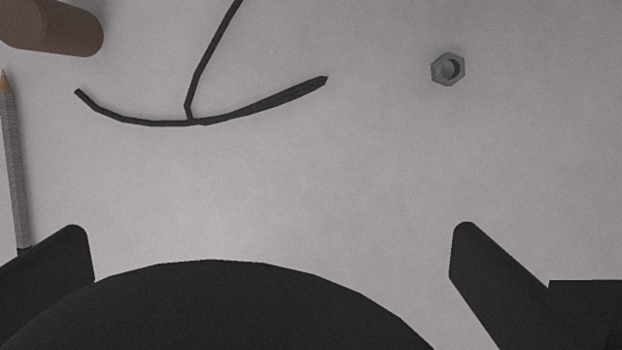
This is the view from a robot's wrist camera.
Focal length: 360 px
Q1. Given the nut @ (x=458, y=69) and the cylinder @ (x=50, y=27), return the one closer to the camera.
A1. the cylinder

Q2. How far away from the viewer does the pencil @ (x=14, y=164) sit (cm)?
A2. about 21.0 centimeters

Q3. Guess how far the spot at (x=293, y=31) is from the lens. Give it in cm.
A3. about 19.9 centimeters

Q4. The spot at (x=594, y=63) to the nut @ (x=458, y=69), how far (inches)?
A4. about 3.1 inches

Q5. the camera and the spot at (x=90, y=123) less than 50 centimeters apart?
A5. yep

